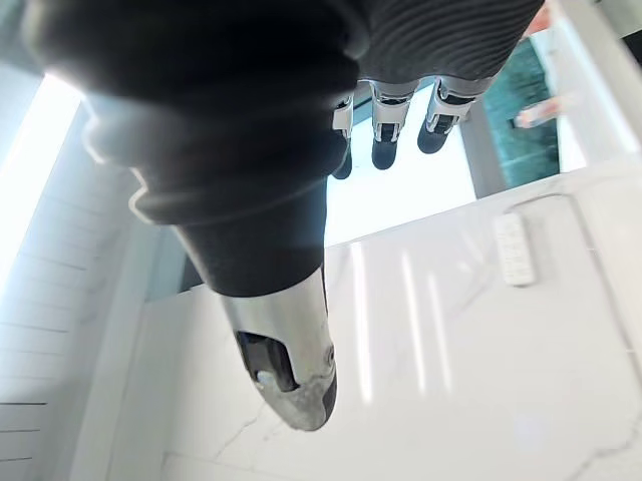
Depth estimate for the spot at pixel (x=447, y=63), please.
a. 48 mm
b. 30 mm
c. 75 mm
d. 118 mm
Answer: c
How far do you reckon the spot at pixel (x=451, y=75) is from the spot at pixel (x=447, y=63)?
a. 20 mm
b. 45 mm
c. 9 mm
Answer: c
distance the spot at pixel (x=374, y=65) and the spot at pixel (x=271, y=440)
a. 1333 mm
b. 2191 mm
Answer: a
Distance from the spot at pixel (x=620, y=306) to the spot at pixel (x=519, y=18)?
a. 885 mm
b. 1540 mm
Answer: a
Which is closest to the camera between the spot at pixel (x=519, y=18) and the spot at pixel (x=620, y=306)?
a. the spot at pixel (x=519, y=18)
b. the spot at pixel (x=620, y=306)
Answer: a
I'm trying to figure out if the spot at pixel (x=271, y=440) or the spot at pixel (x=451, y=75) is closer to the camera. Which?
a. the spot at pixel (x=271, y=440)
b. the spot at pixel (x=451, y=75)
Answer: b
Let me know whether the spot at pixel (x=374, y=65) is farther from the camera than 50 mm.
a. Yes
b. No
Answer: a
